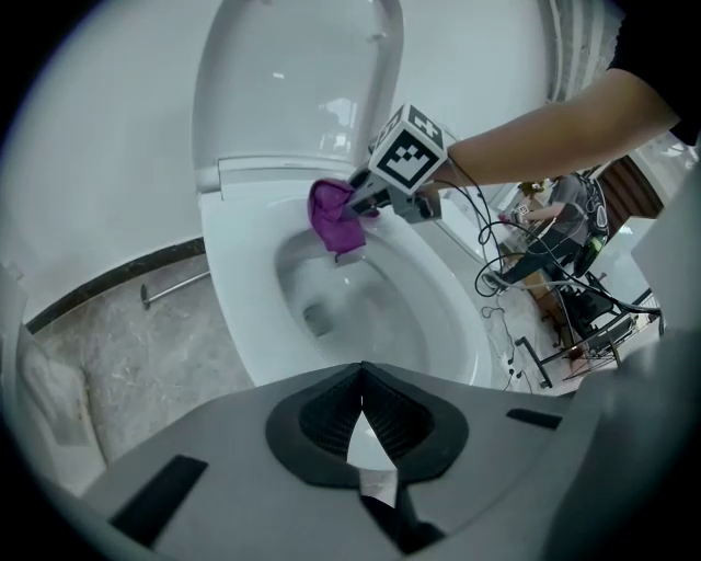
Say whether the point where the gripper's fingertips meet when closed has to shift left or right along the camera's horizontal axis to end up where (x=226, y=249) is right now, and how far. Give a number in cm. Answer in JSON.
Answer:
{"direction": "left", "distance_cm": 16.5}

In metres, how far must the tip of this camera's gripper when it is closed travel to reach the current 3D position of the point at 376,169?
0.19

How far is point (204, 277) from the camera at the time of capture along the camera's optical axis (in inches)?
22.35

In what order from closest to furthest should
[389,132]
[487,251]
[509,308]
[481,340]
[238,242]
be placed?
[389,132]
[238,242]
[481,340]
[487,251]
[509,308]

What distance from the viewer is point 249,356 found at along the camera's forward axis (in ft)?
0.39

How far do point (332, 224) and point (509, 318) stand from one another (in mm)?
1667

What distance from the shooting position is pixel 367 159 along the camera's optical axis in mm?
401

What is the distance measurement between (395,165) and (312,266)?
0.30m

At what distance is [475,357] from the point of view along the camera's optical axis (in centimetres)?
20.2

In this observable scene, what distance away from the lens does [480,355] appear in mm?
203

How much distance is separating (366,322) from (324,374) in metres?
0.36

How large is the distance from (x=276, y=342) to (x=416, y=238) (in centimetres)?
32.0

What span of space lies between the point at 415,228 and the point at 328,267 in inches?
18.48

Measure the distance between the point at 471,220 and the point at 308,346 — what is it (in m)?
1.73

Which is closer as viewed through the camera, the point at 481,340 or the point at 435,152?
the point at 435,152

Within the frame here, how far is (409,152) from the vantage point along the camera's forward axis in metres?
0.15

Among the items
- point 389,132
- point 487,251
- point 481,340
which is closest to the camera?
point 389,132

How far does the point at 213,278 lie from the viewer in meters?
0.14

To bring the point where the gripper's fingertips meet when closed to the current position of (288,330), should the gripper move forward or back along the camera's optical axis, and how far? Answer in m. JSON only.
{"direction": "forward", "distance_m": 0.041}

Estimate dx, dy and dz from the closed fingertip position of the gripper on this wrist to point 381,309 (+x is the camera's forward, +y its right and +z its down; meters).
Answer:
(0.309, 0.057, 0.022)

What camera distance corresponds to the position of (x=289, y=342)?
14.4 cm

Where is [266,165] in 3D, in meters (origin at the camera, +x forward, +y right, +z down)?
(0.245, -0.163, -0.208)

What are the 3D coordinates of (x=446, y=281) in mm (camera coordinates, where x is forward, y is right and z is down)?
(285, 165, 2)

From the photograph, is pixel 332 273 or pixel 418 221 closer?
pixel 418 221

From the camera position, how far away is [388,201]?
23.1 cm

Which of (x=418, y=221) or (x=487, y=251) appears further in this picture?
(x=487, y=251)

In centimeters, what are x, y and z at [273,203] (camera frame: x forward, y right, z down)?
(24.4, -13.8, -12.8)
